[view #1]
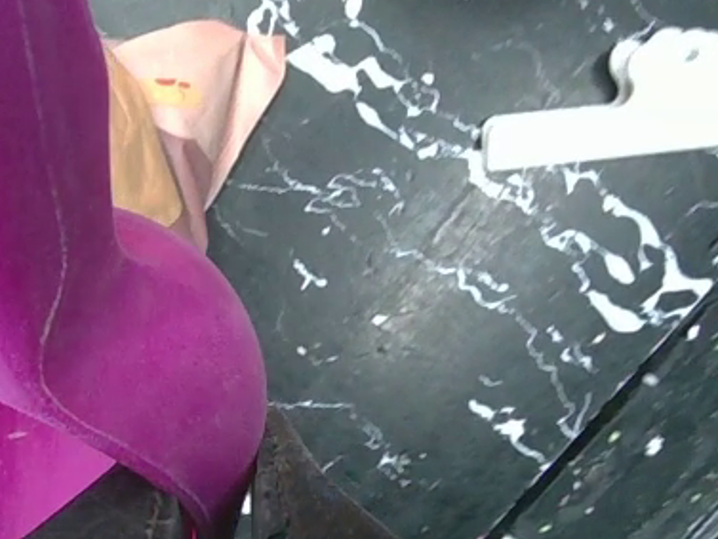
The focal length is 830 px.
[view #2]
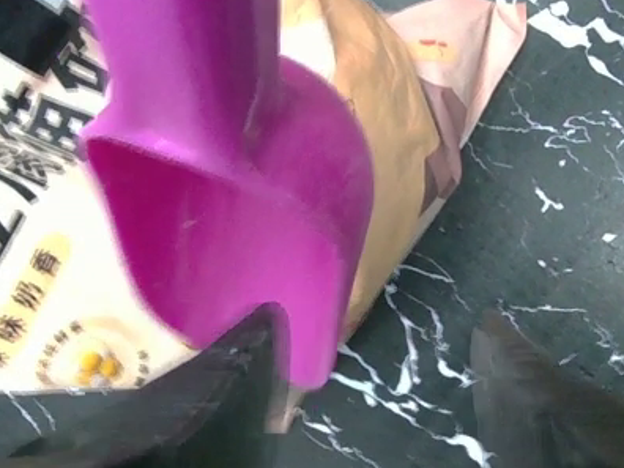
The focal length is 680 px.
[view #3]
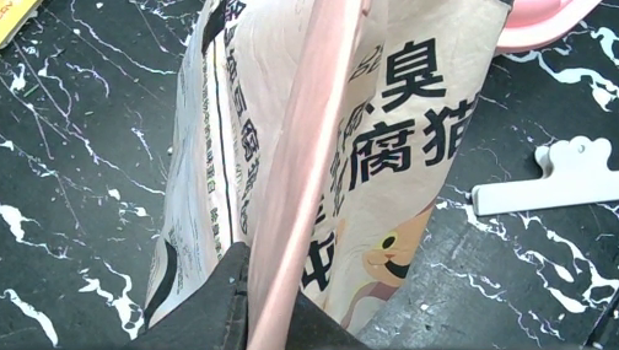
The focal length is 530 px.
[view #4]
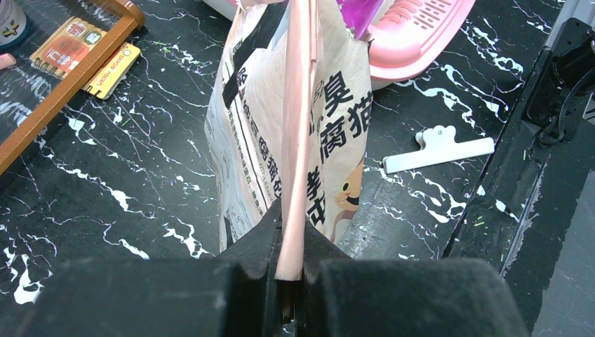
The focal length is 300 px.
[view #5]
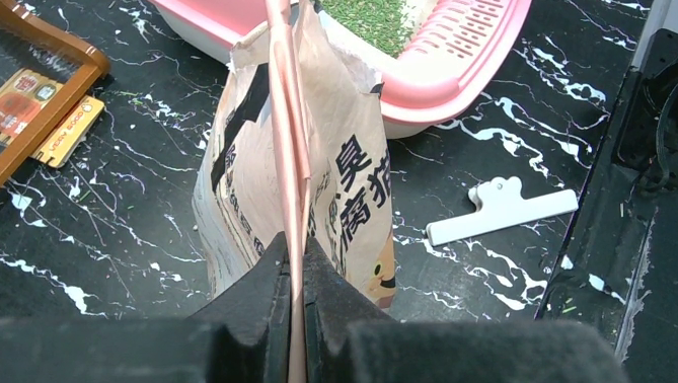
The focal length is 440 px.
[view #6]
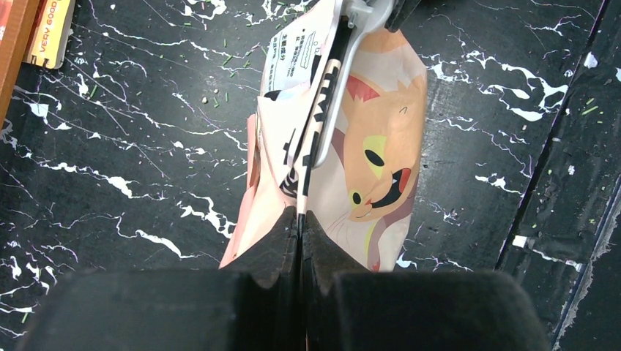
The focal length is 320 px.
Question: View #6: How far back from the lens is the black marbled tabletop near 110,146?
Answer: Looking through the camera, the black marbled tabletop near 110,146 is about 298 millimetres away.

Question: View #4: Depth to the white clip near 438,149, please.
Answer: The scene depth at the white clip near 438,149 is 375 millimetres.

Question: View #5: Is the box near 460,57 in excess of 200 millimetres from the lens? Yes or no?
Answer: Yes.

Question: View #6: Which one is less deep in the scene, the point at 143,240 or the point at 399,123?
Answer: Depth-wise, of the point at 143,240 and the point at 399,123, the nearer is the point at 399,123.

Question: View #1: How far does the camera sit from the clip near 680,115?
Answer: Looking through the camera, the clip near 680,115 is about 343 millimetres away.

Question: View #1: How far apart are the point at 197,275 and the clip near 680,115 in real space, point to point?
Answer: The distance of the point at 197,275 from the clip near 680,115 is about 282 millimetres.

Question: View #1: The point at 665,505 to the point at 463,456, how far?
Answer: Going straight from the point at 665,505 to the point at 463,456 covers 91 millimetres.

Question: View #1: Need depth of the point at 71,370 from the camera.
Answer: Relative to the camera, the point at 71,370 sits at a depth of 82 millimetres.

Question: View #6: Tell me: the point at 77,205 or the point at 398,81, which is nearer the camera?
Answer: From the camera's viewpoint, the closer of the point at 77,205 and the point at 398,81 is the point at 398,81.

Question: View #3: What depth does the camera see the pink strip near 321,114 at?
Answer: The distance between the lens and the pink strip near 321,114 is 92 millimetres.

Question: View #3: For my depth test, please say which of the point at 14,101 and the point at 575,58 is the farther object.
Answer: Looking at the point at 14,101 and the point at 575,58, the one further back is the point at 575,58.

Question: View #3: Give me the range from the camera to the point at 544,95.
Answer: The point at 544,95 lies at roughly 410 millimetres from the camera.

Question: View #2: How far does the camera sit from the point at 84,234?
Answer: Judging by eye, the point at 84,234 is 247 millimetres from the camera.

